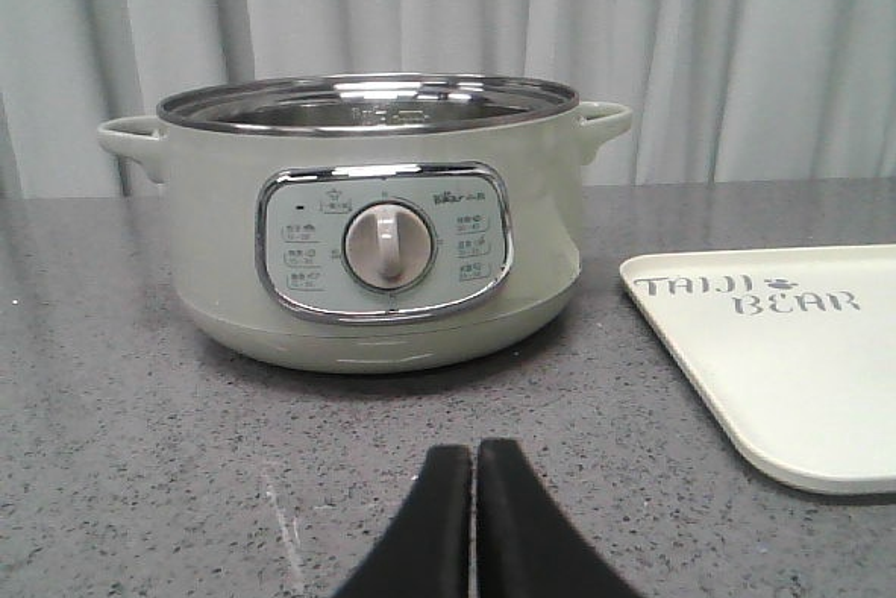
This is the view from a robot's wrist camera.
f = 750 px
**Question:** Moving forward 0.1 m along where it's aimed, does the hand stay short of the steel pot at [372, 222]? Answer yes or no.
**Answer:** yes

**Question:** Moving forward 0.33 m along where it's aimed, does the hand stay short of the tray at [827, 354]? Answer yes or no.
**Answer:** no

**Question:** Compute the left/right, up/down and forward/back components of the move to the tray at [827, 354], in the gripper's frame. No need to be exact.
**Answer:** 0.20 m right, 0.10 m down, 0.26 m forward

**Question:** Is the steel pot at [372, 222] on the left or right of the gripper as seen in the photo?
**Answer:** left

